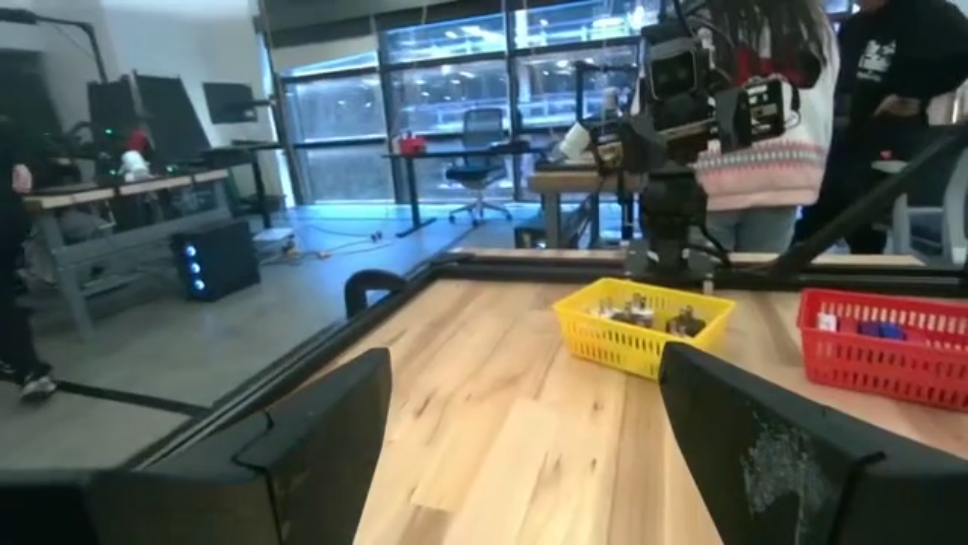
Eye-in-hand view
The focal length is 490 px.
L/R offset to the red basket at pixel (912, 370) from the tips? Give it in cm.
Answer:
Roughly 33.4 centimeters to the right for the red basket at pixel (912, 370).
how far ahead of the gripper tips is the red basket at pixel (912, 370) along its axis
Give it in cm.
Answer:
Close to 24.9 centimeters.
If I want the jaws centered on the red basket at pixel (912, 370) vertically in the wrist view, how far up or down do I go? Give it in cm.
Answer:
Target offset 14.9 centimeters down.
